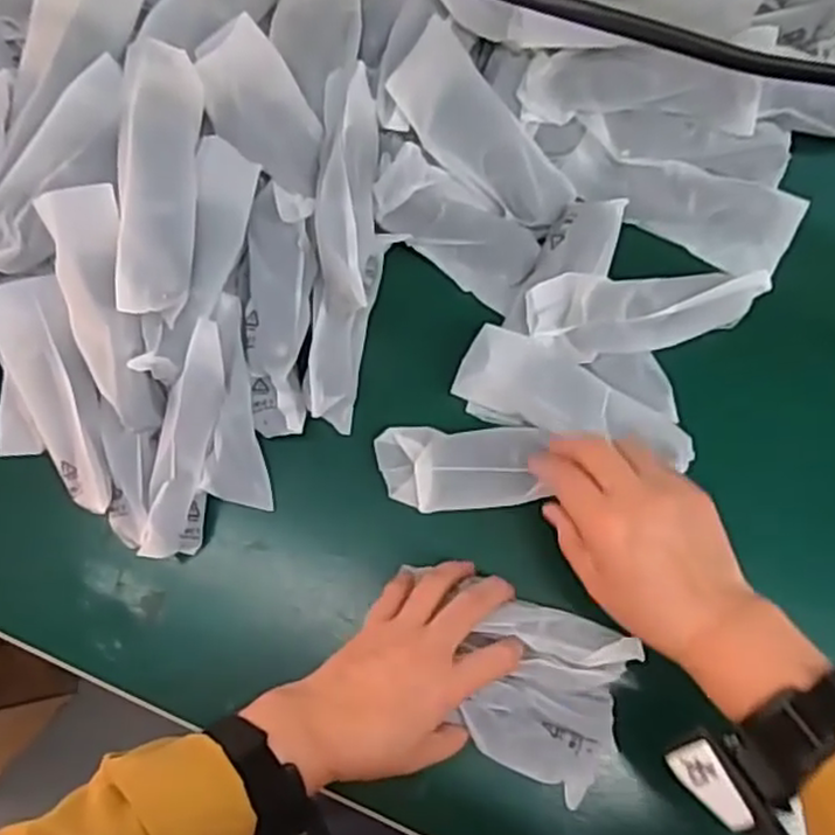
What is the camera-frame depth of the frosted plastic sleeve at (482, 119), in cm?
50.3
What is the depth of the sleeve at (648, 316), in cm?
50.7
